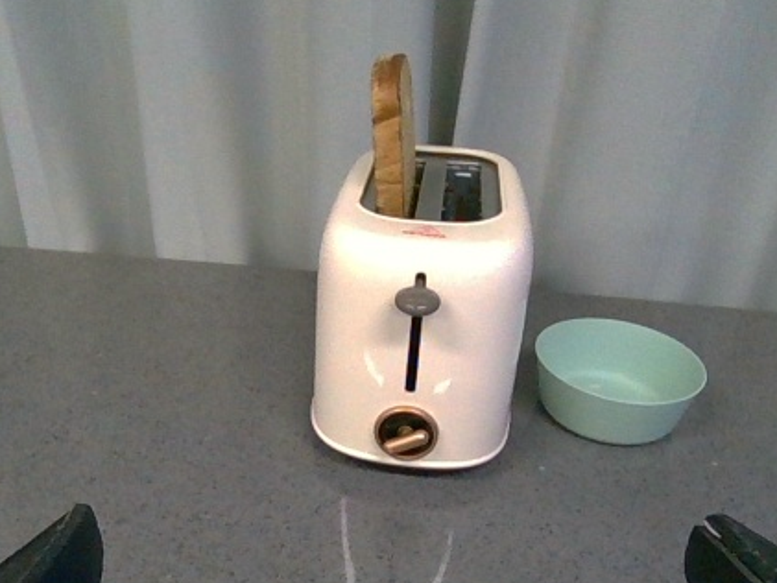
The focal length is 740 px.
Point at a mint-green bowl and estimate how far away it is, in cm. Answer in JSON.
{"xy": [621, 380], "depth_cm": 58.5}
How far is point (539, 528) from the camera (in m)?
0.445
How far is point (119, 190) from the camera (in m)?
0.783
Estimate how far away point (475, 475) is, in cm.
48.7
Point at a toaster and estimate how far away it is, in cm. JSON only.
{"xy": [423, 292], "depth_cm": 39.1}
